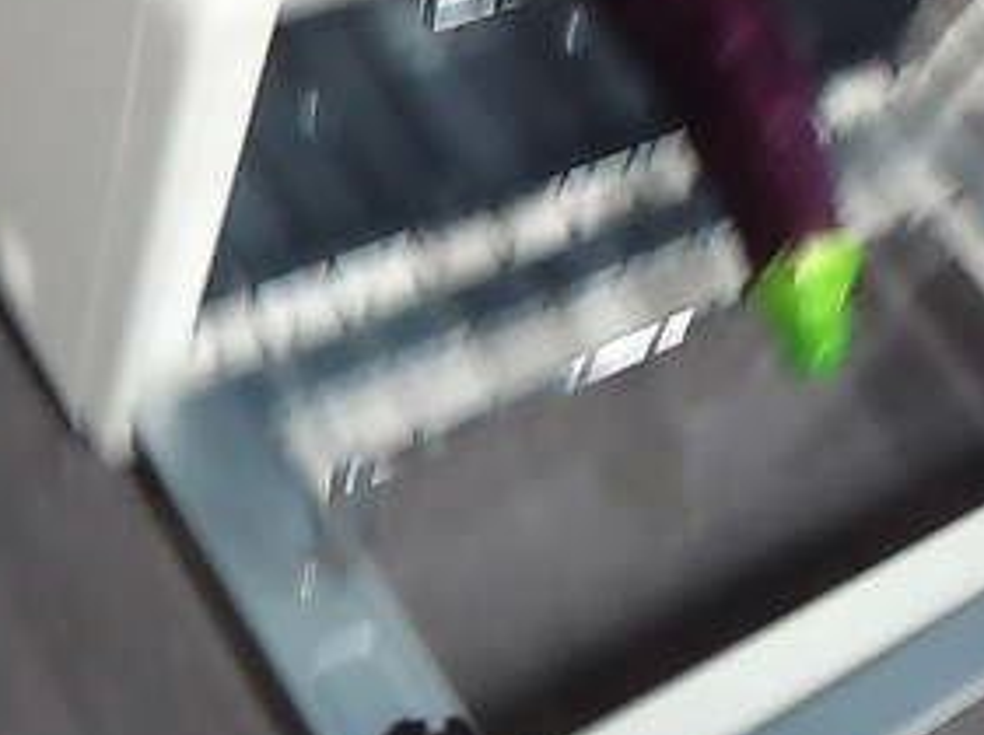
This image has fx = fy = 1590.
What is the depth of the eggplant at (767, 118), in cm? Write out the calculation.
Physical size: about 3.2 cm
Opposite edges: (695, 156), (813, 95)
Size in pixels = sqrt((813 - 695)^2 + (156 - 95)^2) = 133 px
Depth = focal length * physical size / size in pixels = 1590 * 3.2 / 133 = 38.3 cm
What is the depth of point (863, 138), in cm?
49.6
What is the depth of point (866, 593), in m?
0.42
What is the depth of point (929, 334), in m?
0.52
